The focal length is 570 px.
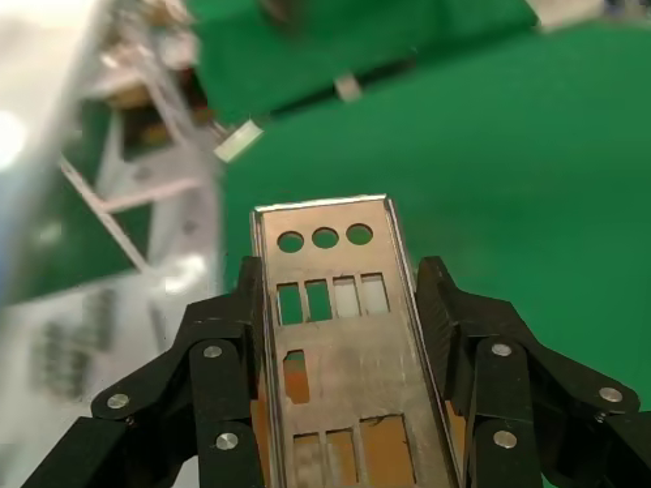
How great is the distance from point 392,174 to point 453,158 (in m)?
0.066

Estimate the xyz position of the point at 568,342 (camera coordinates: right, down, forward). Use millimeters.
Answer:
(188, 77, 444)

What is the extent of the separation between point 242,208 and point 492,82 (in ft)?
1.080

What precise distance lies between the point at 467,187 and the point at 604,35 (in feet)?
0.948

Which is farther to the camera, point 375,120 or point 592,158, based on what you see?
point 375,120

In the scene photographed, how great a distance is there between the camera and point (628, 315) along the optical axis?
449 mm

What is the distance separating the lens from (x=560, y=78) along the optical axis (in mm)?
656

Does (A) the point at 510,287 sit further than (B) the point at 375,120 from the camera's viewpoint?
No

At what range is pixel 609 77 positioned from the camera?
63.7 centimetres

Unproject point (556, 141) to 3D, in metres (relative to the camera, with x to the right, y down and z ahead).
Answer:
(0.236, -0.104, 0.593)

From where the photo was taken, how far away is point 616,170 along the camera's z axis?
0.548 metres

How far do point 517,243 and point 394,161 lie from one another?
0.174m

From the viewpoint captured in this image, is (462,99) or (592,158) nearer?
(592,158)

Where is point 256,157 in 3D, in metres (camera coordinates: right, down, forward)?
(-0.085, -0.105, 0.694)

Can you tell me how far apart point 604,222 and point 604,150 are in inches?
3.74

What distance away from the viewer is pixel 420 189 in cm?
59.1

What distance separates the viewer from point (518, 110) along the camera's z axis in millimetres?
637

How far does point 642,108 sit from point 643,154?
6.9cm

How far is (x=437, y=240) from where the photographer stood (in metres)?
0.543

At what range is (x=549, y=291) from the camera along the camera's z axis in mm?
479

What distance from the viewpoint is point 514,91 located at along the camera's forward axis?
662mm
